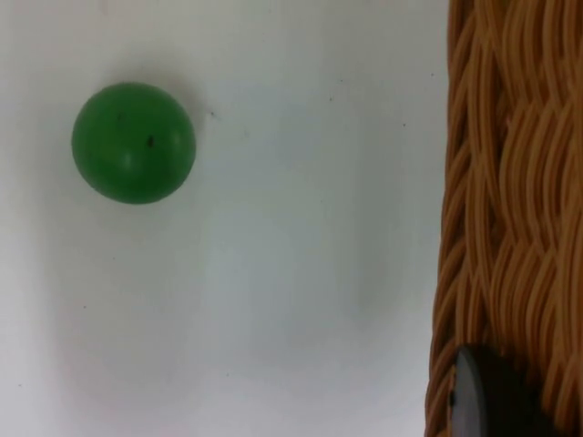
the green ball measured width ... 4.3 cm
sensor-to-green ball distance ... 19.4 cm
